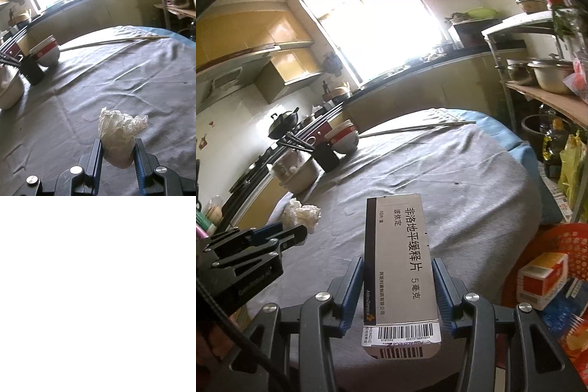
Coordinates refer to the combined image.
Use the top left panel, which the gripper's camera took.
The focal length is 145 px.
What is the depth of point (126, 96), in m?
0.313
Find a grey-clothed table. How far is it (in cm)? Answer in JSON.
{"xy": [140, 76], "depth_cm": 34.3}
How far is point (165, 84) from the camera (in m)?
0.303
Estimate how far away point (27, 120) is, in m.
0.365
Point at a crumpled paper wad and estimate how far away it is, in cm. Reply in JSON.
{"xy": [120, 132], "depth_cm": 11.0}
